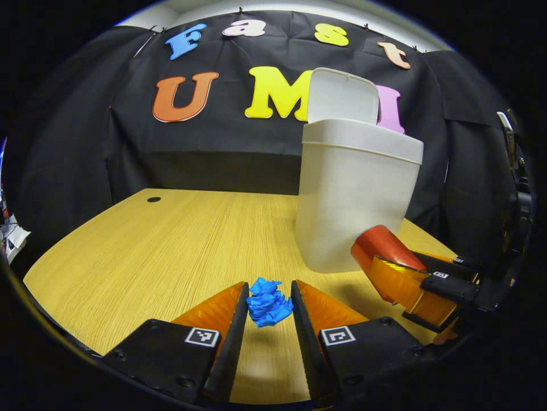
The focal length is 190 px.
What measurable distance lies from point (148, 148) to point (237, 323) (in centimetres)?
79.8

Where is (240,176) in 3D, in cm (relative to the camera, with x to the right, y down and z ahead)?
(-12.4, -12.2, 66.4)

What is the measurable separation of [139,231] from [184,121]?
0.510m

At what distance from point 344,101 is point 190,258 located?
486mm

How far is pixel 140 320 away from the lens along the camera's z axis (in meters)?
0.139

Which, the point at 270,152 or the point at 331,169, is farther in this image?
the point at 270,152

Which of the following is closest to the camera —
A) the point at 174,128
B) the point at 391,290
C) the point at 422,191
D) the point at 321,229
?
the point at 391,290

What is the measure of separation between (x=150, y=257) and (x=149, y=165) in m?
0.552

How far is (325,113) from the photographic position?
1.140 feet

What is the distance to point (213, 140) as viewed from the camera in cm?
61.7

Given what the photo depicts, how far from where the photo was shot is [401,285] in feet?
0.399

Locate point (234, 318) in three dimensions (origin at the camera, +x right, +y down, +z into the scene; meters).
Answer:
(-0.023, 0.076, 0.087)

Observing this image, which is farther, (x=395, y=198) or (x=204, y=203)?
(x=204, y=203)

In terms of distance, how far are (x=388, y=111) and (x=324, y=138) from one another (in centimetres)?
66.9

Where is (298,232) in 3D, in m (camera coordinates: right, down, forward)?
(0.051, 0.060, 0.362)

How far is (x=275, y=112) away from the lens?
0.606 m

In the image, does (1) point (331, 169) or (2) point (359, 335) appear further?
(1) point (331, 169)

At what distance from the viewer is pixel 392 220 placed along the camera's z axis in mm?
257

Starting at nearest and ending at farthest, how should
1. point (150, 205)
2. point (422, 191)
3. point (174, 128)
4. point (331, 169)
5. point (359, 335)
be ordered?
1. point (359, 335)
2. point (331, 169)
3. point (150, 205)
4. point (174, 128)
5. point (422, 191)

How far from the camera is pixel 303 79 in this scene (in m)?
0.561

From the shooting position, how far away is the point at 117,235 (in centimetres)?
29.7

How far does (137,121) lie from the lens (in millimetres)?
547

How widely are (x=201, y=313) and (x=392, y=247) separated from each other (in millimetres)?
196
